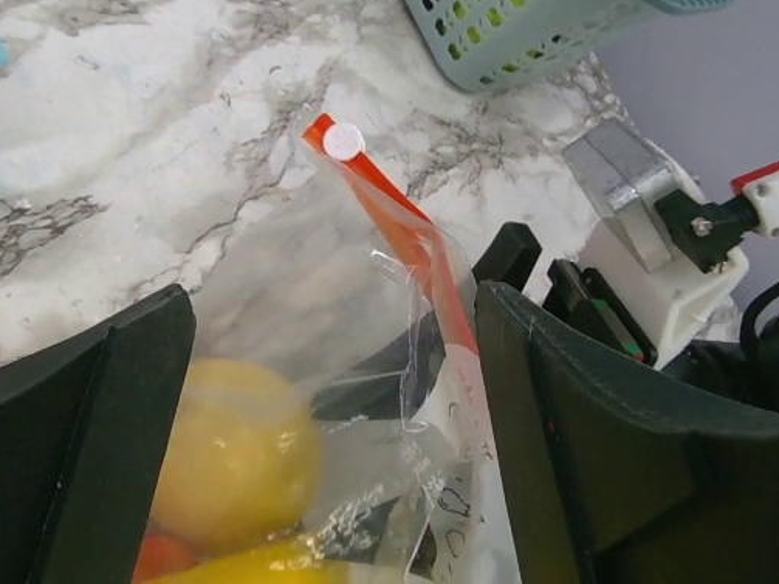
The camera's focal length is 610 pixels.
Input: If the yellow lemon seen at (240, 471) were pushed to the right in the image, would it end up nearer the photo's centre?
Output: Yes
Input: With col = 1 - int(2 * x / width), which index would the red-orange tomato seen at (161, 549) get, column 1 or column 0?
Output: Column 1
